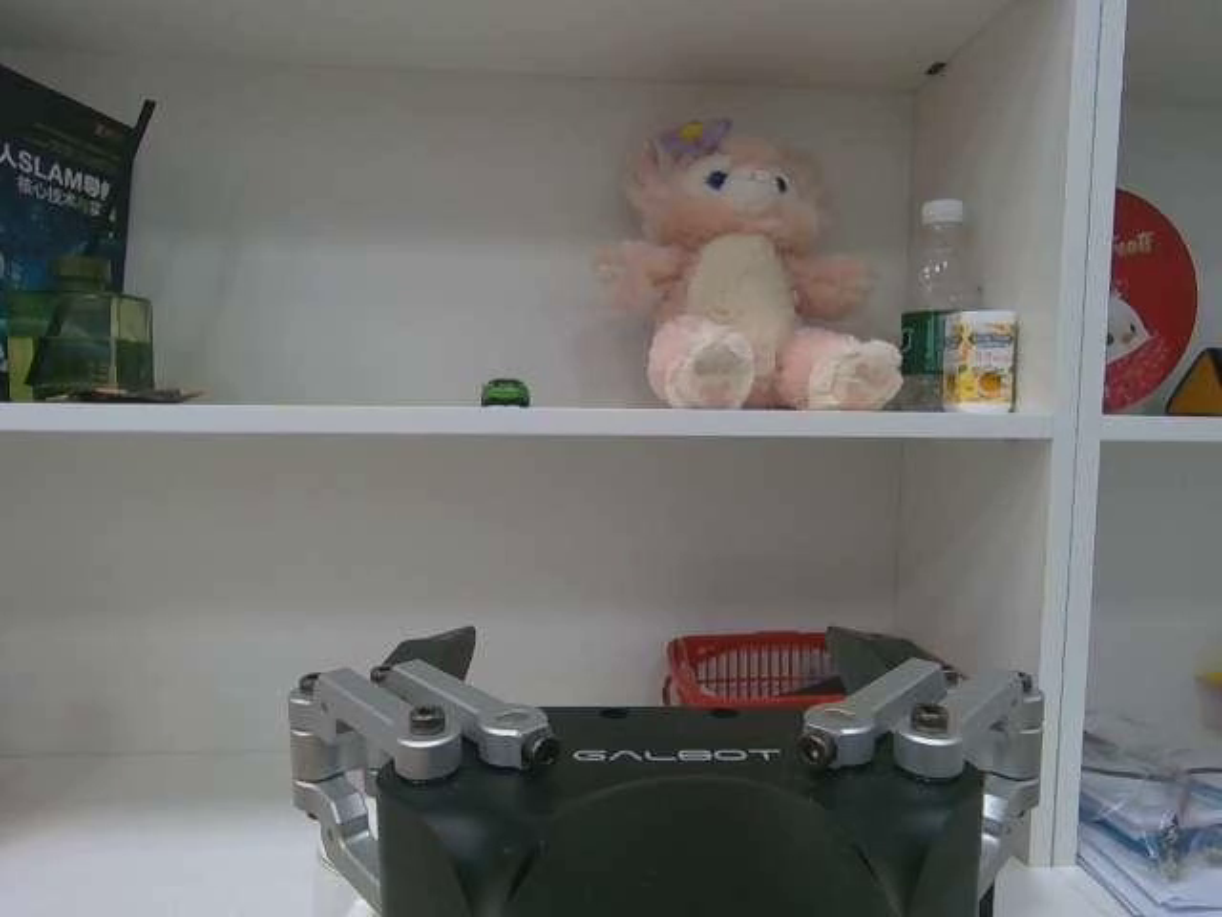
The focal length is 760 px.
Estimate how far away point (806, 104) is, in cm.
74.5
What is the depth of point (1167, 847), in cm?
55.2
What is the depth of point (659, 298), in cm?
65.2
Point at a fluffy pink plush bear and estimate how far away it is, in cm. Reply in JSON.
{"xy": [728, 272], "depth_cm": 63.6}
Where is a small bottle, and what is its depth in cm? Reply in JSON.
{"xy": [944, 277], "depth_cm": 62.8}
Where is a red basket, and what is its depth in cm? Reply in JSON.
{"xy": [718, 669], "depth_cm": 77.2}
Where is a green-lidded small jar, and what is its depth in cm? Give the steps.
Pixel: (79, 335)
Edges: (72, 254), (83, 388)
Span in pixels = √((83 − 72)² + (388 − 254)²) = 134 px
Physical span ≈ 10.5 cm
Distance = focal length × physical span ÷ span in pixels = 760 × 10.5 ÷ 134 = 59.6 cm
